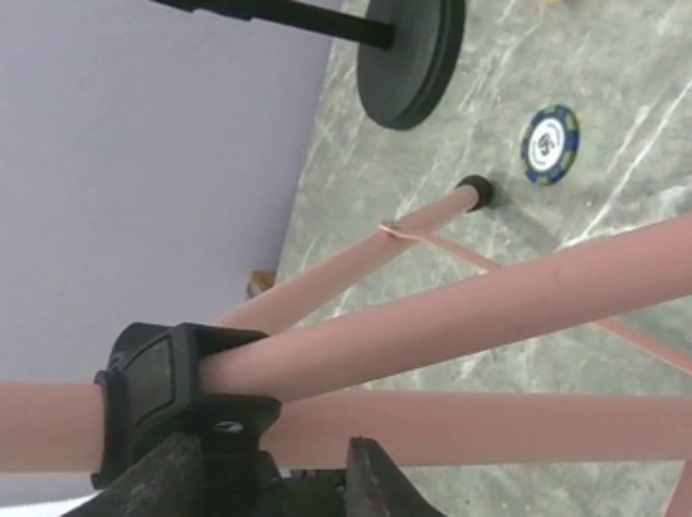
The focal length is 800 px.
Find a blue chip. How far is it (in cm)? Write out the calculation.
Location: (551, 143)
Edge pixels: (549, 107), (549, 184)
Size in the image = 184 - 107 = 77 px
Physical size ≈ 4.0 cm
Distance = focal length * physical size / size in the image = 800 * 4.0 / 77 = 41.6 cm
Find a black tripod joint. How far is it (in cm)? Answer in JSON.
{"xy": [160, 391], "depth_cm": 16.1}
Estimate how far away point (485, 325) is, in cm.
14.6
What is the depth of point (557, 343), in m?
0.398
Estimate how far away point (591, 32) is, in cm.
38.3
